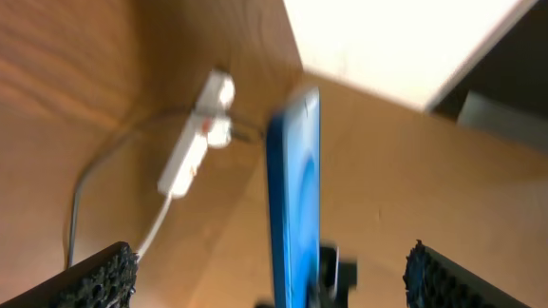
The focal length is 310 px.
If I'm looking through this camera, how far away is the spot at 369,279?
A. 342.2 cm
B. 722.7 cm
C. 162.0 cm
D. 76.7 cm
D
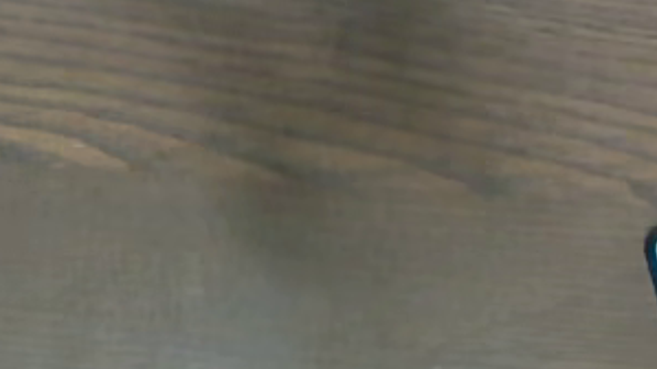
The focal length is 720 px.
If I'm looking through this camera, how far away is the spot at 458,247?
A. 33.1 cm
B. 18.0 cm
A
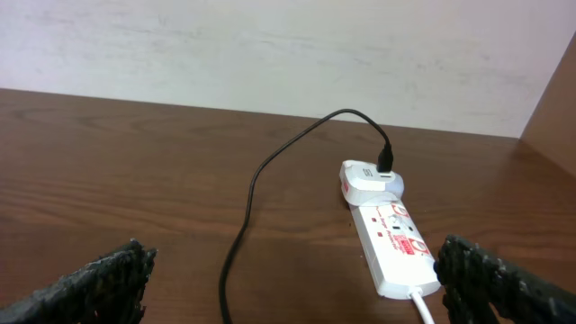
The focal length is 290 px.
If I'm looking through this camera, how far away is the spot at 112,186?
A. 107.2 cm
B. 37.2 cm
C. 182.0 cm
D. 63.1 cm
B
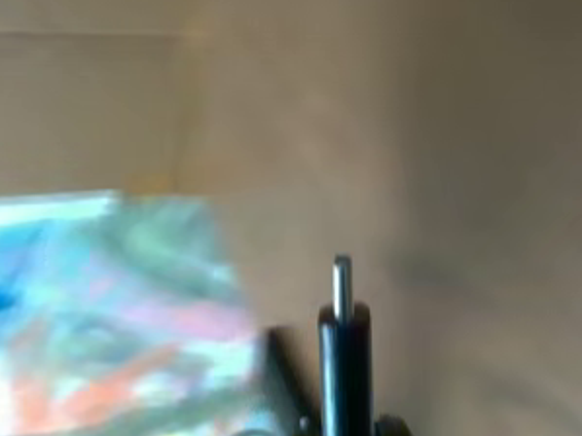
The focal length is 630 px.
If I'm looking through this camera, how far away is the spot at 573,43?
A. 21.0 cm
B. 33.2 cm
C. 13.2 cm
A
